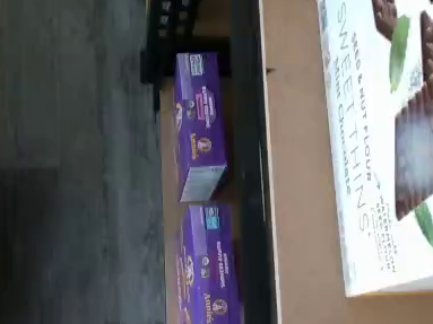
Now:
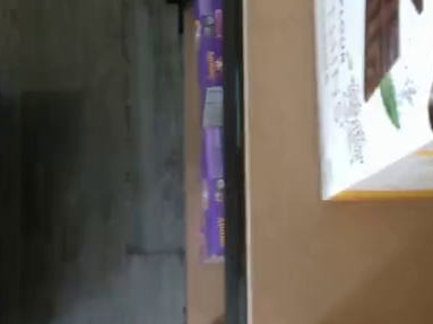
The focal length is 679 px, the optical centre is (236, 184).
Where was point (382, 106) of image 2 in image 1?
[418, 228]
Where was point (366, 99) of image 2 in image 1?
[399, 219]
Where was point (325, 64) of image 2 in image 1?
[345, 177]
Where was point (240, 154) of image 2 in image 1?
[265, 253]
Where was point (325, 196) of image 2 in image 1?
[348, 294]
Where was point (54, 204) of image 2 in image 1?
[32, 282]
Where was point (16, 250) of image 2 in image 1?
out of view
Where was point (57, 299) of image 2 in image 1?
out of view
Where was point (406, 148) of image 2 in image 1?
out of view
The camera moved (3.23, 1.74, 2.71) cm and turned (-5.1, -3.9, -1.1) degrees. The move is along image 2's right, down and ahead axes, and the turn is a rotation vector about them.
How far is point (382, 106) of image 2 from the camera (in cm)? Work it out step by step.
Same point in image 1: (418, 228)
Lens distortion: small
Corrected for the turn = (418, 228) rotated by (5.1, 3.9, 1.1) degrees = (468, 172)
Parallax in x = 468 - 382 = 86 px
Pixels from centre = 468 - 236 = 232 px
Depth = (focal length * move right - pixels from centre * move ahead) / parallax = (679 * 3.23 - 232 * 2.71) / 86 = (2193.17 - 628.72) / 86 = 1564.45 / 86 = 18.2 cm
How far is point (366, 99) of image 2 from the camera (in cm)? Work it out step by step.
Same point in image 1: (399, 219)
Lens distortion: small
Corrected for the turn = (399, 219) rotated by (5.1, 3.9, 1.1) degrees = (449, 162)
Parallax in x = 449 - 366 = 83 px
Pixels from centre = 449 - 236 = 213 px
Depth = (focal length * move right - pixels from centre * move ahead) / parallax = (679 * 3.23 - 213 * 2.71) / 83 = (2193.17 - 577.23) / 83 = 1615.94 / 83 = 19.5 cm
